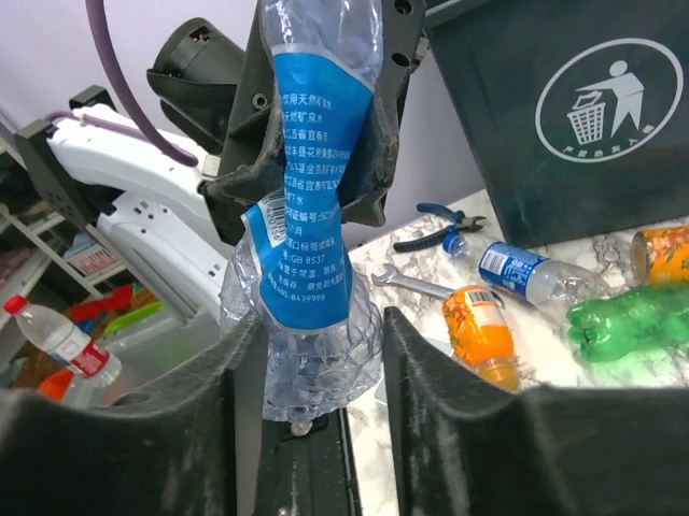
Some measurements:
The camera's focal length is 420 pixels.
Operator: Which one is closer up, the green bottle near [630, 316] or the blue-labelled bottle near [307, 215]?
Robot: The blue-labelled bottle
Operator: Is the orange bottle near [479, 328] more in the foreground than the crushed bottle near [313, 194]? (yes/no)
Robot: No
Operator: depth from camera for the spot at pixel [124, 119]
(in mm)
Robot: Approx. 384 millimeters
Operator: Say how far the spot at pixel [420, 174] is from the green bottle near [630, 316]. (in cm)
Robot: Approx. 44 centimeters
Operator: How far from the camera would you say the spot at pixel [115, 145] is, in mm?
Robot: Approx. 371 millimeters
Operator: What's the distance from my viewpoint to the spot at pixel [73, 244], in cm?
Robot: Approx. 243 centimeters
